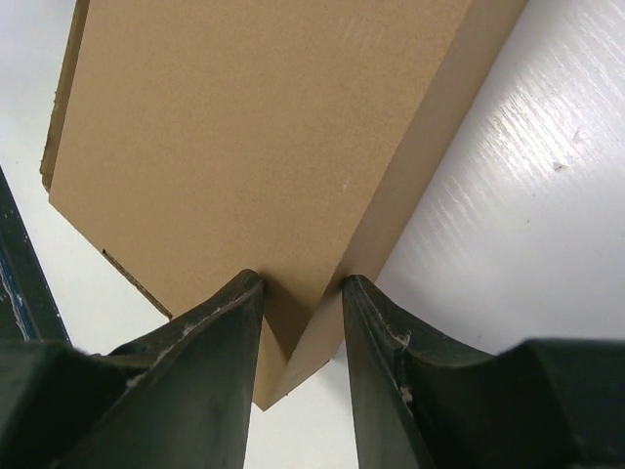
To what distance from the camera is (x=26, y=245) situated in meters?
0.371

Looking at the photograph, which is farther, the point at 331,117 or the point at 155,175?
the point at 155,175

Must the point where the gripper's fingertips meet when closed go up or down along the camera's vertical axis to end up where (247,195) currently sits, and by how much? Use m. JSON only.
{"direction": "up", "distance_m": 0.033}

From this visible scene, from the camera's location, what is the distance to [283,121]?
0.140 metres

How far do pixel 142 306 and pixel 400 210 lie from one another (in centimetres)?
21.8

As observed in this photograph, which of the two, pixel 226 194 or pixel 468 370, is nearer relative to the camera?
pixel 468 370

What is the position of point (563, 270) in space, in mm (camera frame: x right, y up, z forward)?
(100, -15, 150)

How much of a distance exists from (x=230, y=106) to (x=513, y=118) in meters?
0.114

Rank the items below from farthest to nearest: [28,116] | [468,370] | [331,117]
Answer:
[28,116], [331,117], [468,370]

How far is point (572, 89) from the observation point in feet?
0.474

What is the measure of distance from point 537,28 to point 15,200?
450mm

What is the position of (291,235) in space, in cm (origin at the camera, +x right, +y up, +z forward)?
(-0.7, -0.2, 14.2)

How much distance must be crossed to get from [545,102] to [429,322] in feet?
0.343

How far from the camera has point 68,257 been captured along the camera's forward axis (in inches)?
13.21

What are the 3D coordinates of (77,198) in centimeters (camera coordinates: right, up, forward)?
(-12.8, 1.8, 20.9)

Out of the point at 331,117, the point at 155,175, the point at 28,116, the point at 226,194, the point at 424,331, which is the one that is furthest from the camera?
the point at 28,116

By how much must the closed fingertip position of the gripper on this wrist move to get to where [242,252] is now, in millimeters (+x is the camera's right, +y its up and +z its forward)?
(-25, 10, 5)

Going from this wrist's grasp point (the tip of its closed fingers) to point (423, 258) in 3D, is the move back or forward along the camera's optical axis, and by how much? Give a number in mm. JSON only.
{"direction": "forward", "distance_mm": 29}

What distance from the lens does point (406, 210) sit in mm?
168

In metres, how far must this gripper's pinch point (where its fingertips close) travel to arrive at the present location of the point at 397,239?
0.058

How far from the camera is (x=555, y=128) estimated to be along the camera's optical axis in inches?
5.83

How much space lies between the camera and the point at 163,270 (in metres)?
0.179

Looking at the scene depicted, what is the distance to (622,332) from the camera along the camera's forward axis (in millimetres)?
142

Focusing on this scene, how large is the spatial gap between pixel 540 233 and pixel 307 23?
0.121 m

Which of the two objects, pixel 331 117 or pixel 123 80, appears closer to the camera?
pixel 331 117

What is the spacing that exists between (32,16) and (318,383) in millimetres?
392

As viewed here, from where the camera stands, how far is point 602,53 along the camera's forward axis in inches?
5.49
